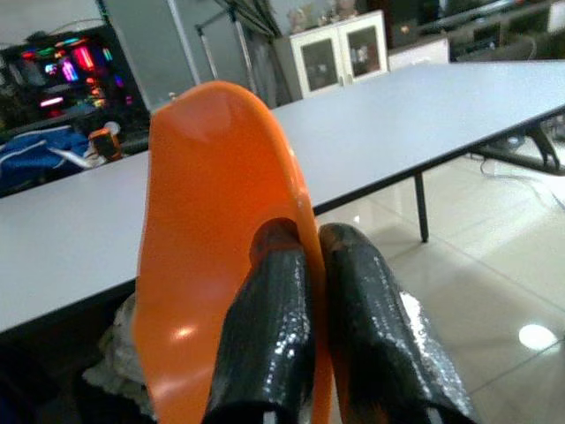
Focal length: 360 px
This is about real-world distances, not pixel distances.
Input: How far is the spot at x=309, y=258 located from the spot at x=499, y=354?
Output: 1013 mm
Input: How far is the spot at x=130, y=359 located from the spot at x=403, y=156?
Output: 795 mm
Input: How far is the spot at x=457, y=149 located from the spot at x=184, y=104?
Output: 402 mm
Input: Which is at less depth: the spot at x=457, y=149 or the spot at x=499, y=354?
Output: the spot at x=457, y=149
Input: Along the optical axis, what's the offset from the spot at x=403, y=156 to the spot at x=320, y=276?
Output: -382 mm
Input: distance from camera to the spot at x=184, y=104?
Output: 130 mm
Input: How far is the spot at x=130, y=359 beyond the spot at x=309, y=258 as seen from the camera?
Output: 791 mm
